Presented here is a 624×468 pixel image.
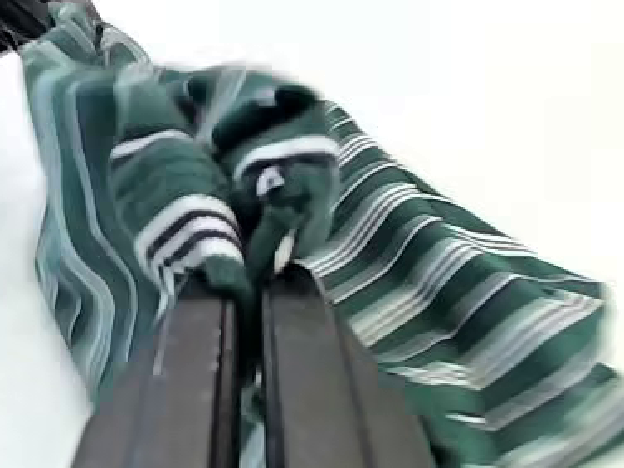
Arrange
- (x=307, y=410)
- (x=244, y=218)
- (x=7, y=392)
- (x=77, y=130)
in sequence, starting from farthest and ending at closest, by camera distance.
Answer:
(x=7, y=392) → (x=77, y=130) → (x=244, y=218) → (x=307, y=410)

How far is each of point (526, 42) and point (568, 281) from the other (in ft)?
0.72

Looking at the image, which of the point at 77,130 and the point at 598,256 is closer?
the point at 77,130

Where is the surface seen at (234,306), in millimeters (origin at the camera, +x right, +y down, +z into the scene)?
(-12, 11, 79)

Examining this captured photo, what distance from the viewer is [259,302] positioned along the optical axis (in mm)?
79

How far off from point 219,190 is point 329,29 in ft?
1.24

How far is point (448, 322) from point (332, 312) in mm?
151

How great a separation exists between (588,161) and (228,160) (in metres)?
0.26

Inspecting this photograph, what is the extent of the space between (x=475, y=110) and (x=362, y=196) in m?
0.12

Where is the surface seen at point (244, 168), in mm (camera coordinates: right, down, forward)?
(-12, -12, 89)

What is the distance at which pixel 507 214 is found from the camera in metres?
0.27

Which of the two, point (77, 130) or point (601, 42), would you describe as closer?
point (77, 130)

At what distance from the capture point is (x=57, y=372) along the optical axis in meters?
0.23

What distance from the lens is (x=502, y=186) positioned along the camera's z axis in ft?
0.93

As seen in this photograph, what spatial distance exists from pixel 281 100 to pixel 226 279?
36mm

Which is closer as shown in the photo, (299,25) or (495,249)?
(495,249)

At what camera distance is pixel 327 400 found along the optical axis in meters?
0.06

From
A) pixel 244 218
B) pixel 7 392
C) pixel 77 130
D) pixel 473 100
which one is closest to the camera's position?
pixel 244 218

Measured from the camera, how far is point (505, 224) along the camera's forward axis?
265mm

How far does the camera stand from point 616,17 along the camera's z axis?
1.245 feet

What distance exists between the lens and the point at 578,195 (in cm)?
27.5

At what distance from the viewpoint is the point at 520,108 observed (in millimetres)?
326

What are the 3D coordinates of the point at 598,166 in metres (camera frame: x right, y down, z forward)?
(0.155, -0.037, 0.288)
